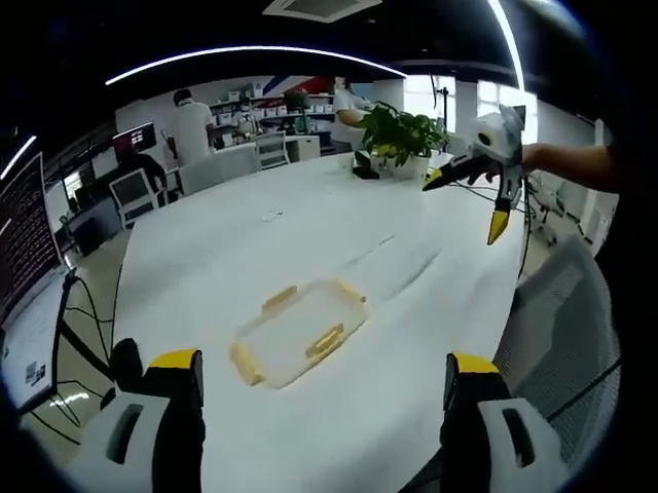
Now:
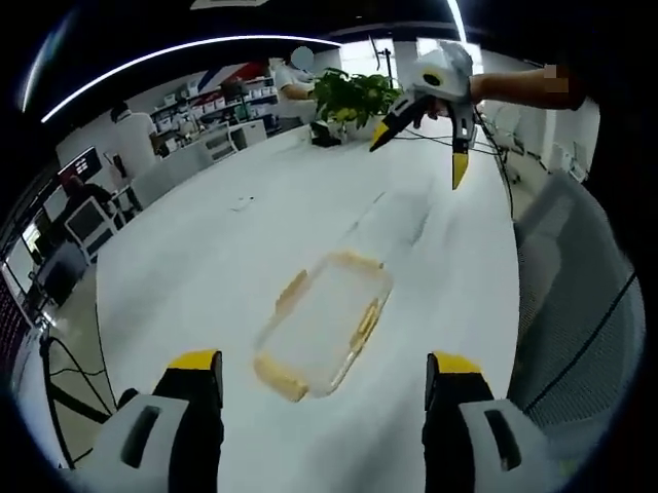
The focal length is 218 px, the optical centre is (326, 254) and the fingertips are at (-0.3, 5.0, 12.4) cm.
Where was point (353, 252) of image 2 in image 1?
[341, 281]
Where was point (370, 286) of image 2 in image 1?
[346, 313]
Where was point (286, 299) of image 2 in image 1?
[272, 305]
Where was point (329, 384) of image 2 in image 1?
[282, 381]
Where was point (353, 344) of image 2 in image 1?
[309, 355]
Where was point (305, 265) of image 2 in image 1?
[298, 282]
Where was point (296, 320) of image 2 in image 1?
[275, 324]
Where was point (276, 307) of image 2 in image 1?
[262, 309]
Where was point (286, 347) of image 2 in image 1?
[260, 343]
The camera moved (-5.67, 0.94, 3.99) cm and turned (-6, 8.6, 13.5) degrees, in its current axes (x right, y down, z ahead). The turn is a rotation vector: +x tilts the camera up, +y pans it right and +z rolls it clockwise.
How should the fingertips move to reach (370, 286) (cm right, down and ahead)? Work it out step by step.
Same point in image 1: (346, 313)
Lens distortion: small
Corrected for the turn = (346, 313) rotated by (6, -8.6, -13.5) degrees = (324, 287)
Disparity in x = 324 − 370 = -46 px
Pixels from centre = 324 − 326 = -2 px
Depth = (focal length × move right − pixels from centre × move ahead) ÷ disparity = (218 × (-5.67) − (-2) × 3.99) ÷ (-46) = (-1236.06 − (-7.98)) ÷ (-46) = -1228.08 ÷ (-46) = 26.7 cm
Right of the camera ≈ 5.6 cm
Down from the camera ≈ 4.0 cm
Offset = (right, down, depth) − fingertips = (5.6, 4.0, 26.7) − (-0.3, 5.0, 12.4) = (5.9, -1.0, 14.3) cm
Between the fingers? no
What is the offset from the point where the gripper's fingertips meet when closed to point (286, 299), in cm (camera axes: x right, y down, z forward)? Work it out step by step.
Same point in image 1: (272, 305)
Lens distortion: small
Corrected for the turn = (272, 305) rotated by (6, -8.6, -13.5) degrees = (249, 299)
Disparity in x = 249 − 286 = -37 px
Pixels from centre = 249 − 326 = -77 px
Depth = (focal length × move right − pixels from centre × move ahead) ÷ disparity = (218 × (-5.67) − (-77) × 3.99) ÷ (-37) = (-1236.06 − (-307.23)) ÷ (-37) = -928.83 ÷ (-37) = 25.1 cm
Right of the camera = (x − centre x) × depth ÷ focal length = (286 − 326) × 25.1 ÷ 218 = -4.6 cm
Down from the camera = (y − centre y) × depth ÷ focal length = (299 − 254) × 25.1 ÷ 218 = 5.2 cm
Offset = (right, down, depth) − fingertips = (-4.6, 5.2, 25.1) − (-0.3, 5.0, 12.4) = (-4.3, 0.2, 12.7) cm
Between the fingers? no
